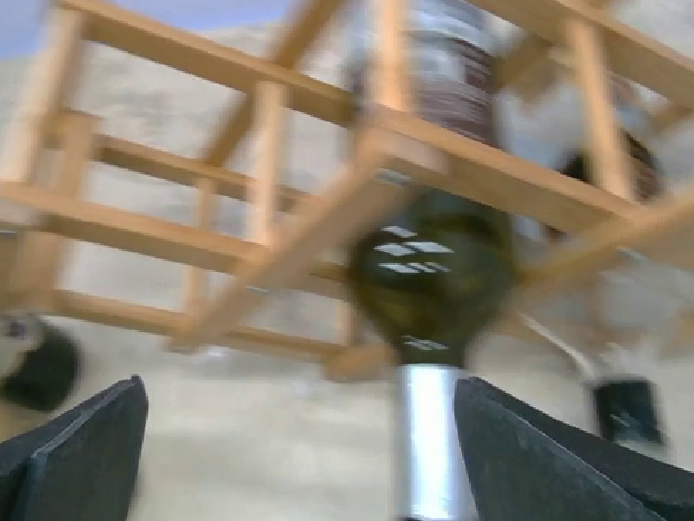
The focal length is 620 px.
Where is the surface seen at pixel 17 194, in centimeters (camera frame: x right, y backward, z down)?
(-12.5, -22.5, -2.5)

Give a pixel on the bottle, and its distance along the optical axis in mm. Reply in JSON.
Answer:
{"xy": [428, 272], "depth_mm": 240}

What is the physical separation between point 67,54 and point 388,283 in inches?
6.90

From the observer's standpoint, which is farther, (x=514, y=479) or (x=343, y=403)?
(x=343, y=403)

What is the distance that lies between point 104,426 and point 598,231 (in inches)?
7.52

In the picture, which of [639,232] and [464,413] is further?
[639,232]

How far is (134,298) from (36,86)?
0.840 feet

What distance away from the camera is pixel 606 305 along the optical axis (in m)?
0.373

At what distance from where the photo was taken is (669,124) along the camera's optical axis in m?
0.348

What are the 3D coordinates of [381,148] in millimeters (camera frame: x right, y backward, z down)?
(11, -191, -35)

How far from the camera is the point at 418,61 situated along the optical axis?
0.263m

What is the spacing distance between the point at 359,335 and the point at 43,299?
0.648 ft

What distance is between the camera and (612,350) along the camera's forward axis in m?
0.369

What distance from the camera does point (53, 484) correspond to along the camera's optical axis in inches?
3.46

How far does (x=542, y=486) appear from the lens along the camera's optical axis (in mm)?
97

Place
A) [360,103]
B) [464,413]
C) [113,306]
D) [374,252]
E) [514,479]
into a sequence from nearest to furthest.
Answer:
[514,479] → [464,413] → [374,252] → [360,103] → [113,306]

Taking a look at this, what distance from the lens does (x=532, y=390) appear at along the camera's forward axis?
0.379m

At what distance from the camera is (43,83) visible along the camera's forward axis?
25.2 cm
